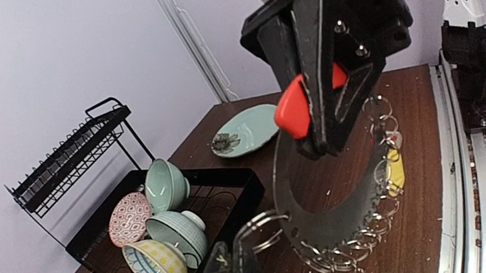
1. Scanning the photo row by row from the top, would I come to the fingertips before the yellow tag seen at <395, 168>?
No.
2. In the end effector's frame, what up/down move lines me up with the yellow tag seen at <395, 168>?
Down: 3.2 centimeters.
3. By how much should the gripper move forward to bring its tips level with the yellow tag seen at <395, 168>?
9.0 centimeters.
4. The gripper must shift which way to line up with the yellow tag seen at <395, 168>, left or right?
Right.
